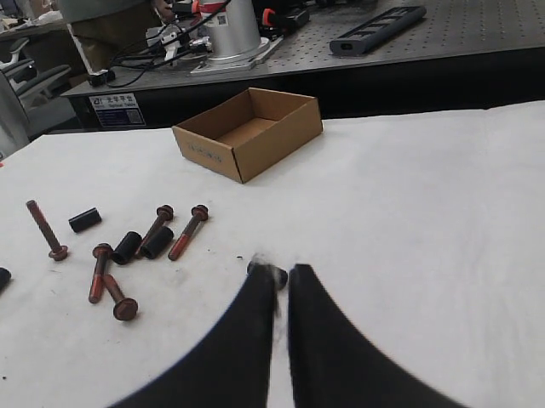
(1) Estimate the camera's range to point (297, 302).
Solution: 3.8 in
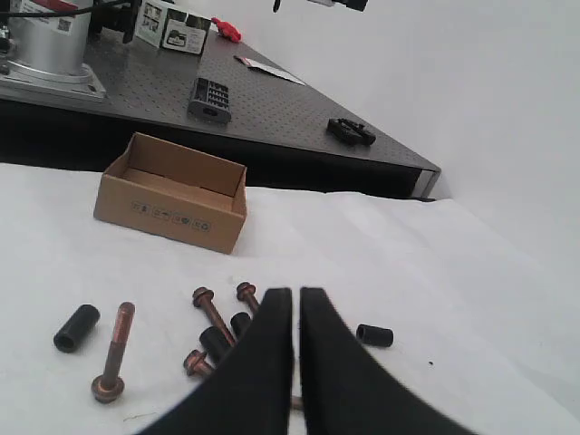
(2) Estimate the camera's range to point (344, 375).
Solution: 3.0 in
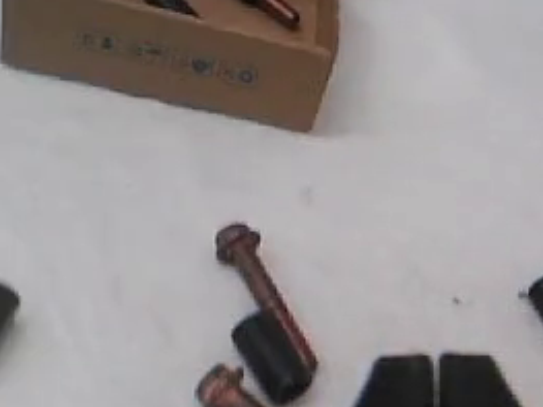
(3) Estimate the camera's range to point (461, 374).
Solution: 4.3 in
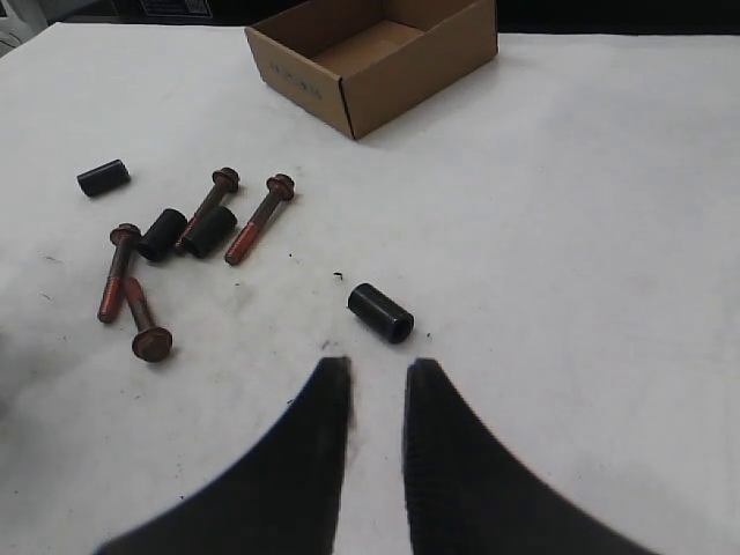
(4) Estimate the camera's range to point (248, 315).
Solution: 12.6 in
